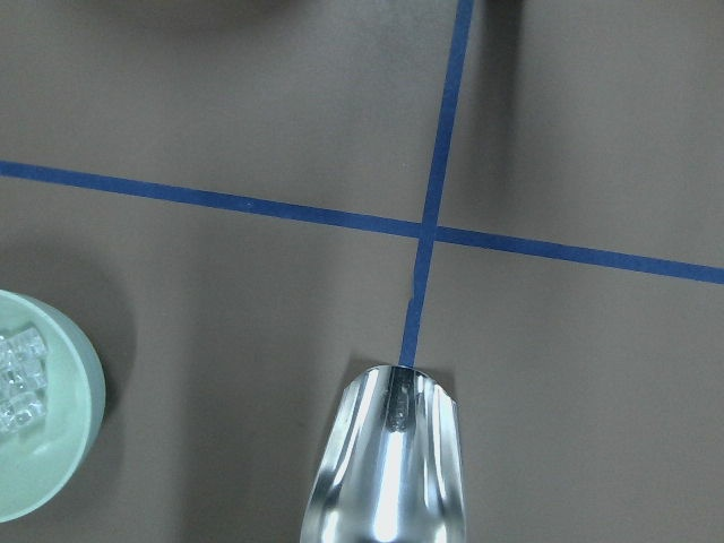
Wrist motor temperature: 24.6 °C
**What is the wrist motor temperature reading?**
24.6 °C

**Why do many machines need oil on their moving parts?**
Oil reduces friction, so the parts move smoothly and wear out more slowly.

**How far away from the viewer does point [706, 317] sit?**
13 inches

**How far does point [480, 487] sit from the metal scoop near [387, 463]?**
3 inches

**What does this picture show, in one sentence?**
It shows a grey surface with crossing blue lines, a pale bowl of clear pieces on the left, and a shiny metal piece at the bottom.

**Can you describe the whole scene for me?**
A grey surface is marked with two blue lines that cross each other. A pale green bowl holding clear, cube-like pieces is partly in view on the left, and a shiny, curved metal piece reaches in from the bottom. The top edge has dark areas that are hard to make out.

**camera to point [602, 492] distance pls**
13 inches

**Does the metal scoop near [387, 463] lie beyond 5.5 inches of the camera? Reply YES or NO.**
YES

